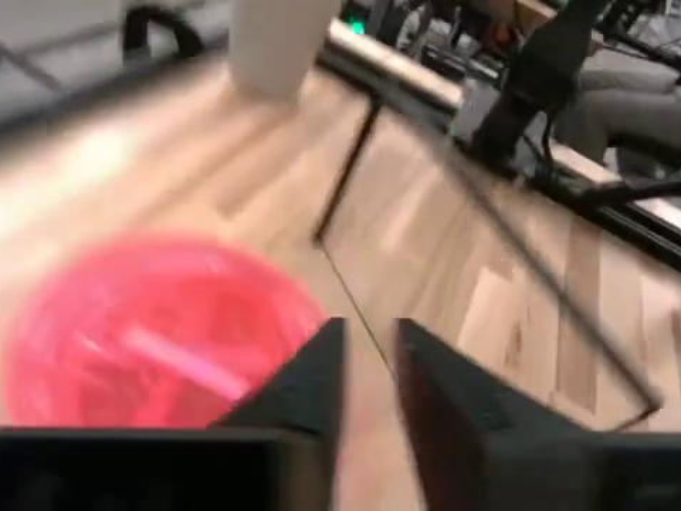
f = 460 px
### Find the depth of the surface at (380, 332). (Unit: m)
around 0.378 m

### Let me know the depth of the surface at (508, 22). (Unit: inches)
around 57.0 in

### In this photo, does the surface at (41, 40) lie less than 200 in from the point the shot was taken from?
yep

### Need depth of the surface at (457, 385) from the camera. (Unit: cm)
around 7.2 cm

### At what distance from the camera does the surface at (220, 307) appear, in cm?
around 28.7 cm

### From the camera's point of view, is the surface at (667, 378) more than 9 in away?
yep

